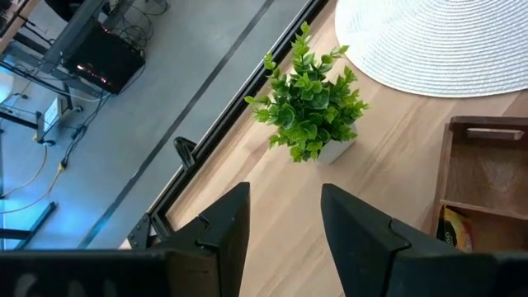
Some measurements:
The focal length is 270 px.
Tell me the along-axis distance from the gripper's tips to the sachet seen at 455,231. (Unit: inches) The remaining forward travel before the fingers are even with the sachet seen at 455,231 is 3.4 in.
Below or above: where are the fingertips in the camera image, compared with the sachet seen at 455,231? In the camera image, the fingertips are above the sachet seen at 455,231.
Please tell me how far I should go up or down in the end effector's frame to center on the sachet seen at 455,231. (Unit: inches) The gripper's vertical error to the sachet seen at 455,231, expressed in its own frame, is 3.2 in down.
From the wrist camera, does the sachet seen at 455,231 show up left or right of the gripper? Relative to the end effector, the sachet seen at 455,231 falls on the right.
